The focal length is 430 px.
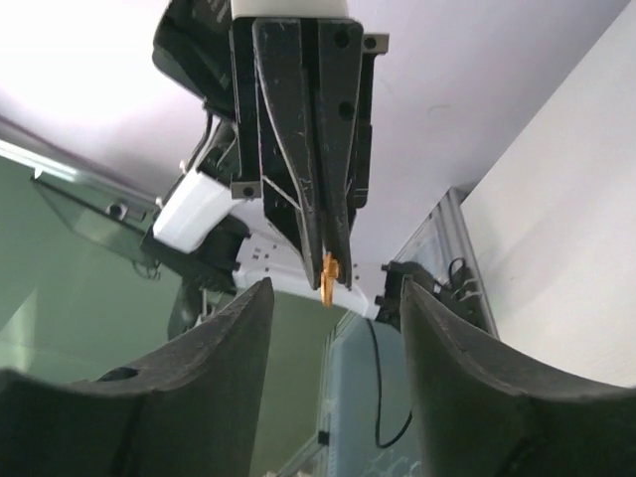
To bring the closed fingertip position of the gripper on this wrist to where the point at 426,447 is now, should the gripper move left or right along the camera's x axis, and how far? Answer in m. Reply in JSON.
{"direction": "right", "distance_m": 0.020}

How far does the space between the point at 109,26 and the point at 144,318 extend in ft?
2.493

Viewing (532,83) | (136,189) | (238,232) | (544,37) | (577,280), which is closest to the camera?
(577,280)

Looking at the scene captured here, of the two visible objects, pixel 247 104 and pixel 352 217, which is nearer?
pixel 247 104

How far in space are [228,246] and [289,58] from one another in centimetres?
38.8

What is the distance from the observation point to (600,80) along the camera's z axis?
21.11 inches

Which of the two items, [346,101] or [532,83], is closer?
[346,101]

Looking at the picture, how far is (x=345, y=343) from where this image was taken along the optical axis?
1.031 meters

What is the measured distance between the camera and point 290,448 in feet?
3.546

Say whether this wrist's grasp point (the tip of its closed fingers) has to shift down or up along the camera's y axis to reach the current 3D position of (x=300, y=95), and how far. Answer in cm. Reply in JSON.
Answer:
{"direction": "up", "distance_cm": 8.1}

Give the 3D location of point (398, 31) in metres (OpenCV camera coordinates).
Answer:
(0.124, -0.317, 0.647)

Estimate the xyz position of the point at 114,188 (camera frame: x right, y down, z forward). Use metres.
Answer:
(-0.392, -0.097, 0.847)

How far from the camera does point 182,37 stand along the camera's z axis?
0.271m

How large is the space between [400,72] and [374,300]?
382 mm

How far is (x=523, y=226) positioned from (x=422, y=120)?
268 mm

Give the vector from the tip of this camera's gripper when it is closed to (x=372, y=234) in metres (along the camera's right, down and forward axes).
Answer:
(0.110, -0.026, 0.762)

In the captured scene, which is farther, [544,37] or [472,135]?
[472,135]

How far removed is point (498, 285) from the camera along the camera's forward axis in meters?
0.576

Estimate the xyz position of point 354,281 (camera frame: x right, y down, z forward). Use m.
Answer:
(0.047, 0.055, 0.544)

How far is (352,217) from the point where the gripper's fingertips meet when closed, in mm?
96

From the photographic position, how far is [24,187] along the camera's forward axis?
0.906 meters

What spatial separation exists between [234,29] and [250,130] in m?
0.052

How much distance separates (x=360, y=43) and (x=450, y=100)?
570mm

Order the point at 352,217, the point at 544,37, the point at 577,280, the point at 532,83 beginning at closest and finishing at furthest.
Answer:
the point at 352,217 < the point at 577,280 < the point at 544,37 < the point at 532,83

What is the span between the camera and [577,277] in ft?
1.493

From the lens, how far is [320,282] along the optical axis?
177 mm

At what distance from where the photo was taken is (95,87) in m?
0.750
